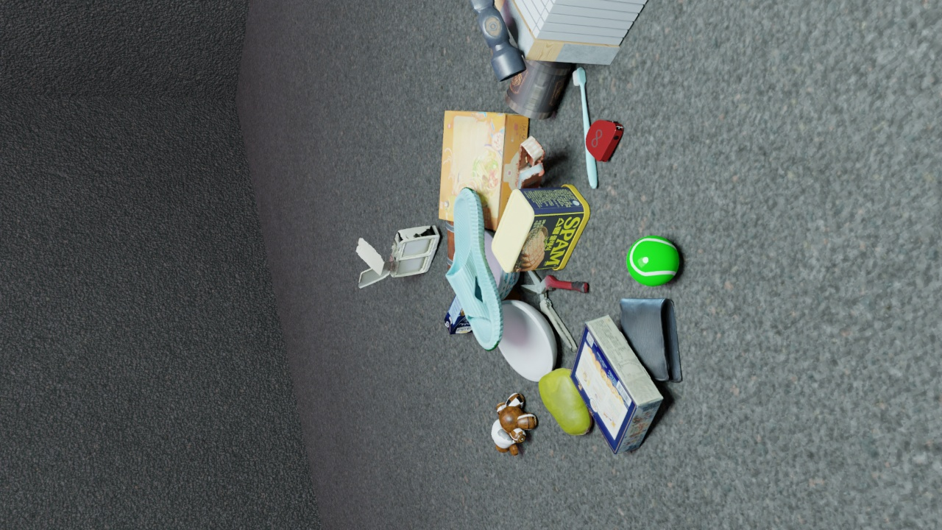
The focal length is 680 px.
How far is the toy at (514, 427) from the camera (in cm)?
123.7
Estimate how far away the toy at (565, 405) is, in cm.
107.3
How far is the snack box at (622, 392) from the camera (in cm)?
95.2
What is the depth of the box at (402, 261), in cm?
147.4
